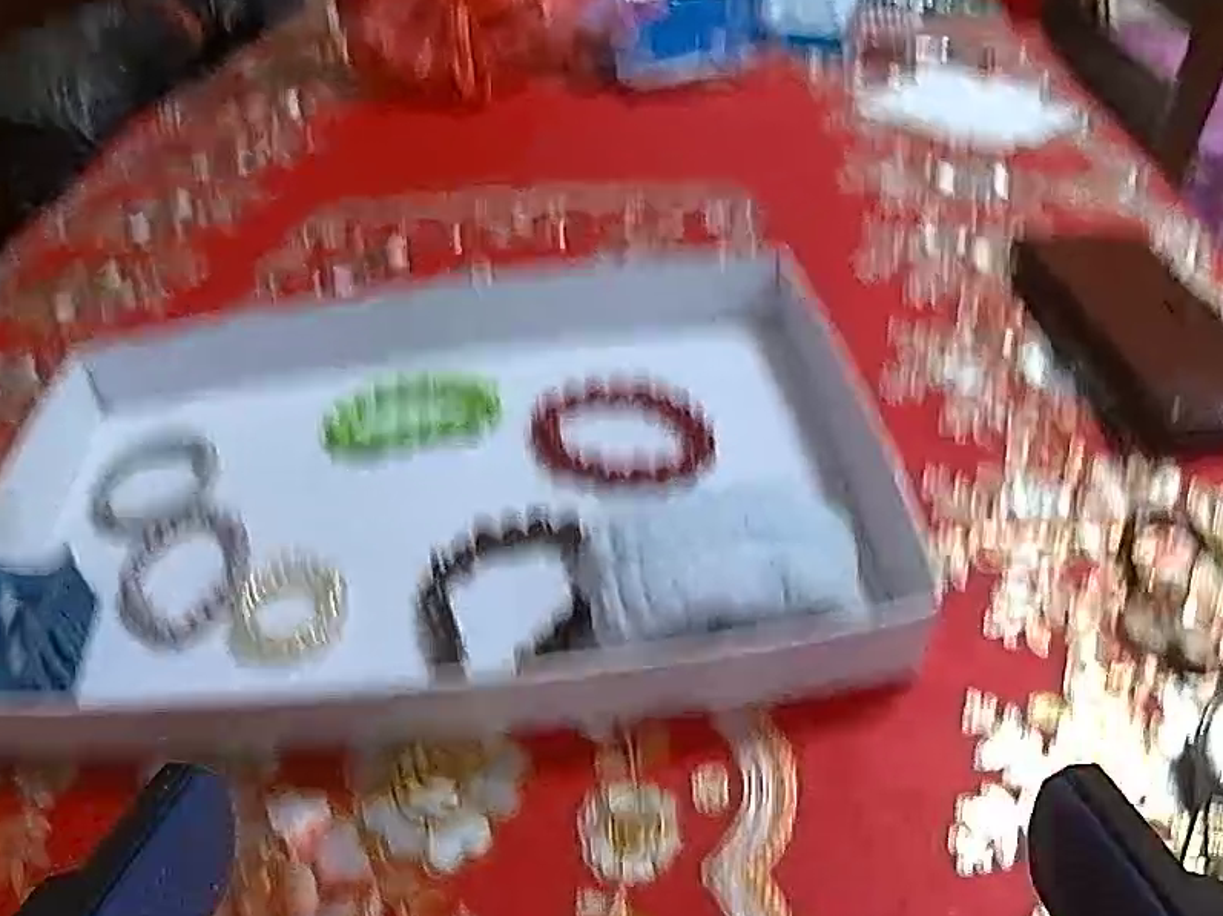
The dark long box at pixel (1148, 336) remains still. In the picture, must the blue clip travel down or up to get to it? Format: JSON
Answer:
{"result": "up"}
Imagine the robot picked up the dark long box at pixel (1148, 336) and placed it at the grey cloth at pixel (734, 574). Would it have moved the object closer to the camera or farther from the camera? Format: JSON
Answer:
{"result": "closer"}
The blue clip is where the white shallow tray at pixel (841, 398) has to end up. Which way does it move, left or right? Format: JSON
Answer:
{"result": "left"}
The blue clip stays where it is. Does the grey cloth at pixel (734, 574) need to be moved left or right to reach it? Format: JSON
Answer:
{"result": "left"}
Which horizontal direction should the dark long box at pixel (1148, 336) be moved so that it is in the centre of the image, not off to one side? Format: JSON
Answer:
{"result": "left"}
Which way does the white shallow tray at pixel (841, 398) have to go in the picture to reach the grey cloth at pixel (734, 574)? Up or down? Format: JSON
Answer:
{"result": "down"}
